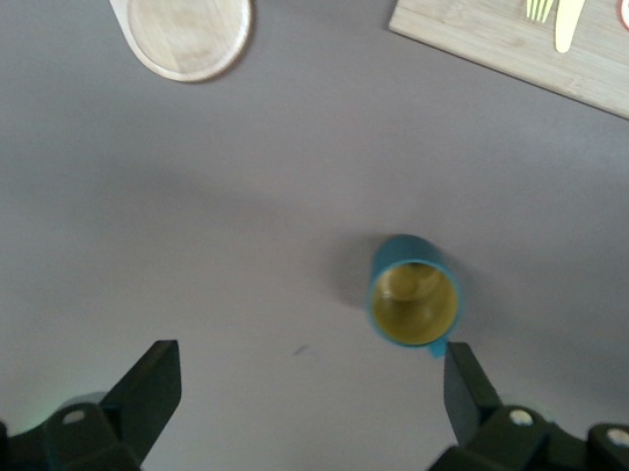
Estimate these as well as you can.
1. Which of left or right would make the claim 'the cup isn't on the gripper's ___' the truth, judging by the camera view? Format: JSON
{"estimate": "left"}
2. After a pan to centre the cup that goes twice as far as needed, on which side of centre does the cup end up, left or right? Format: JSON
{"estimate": "left"}
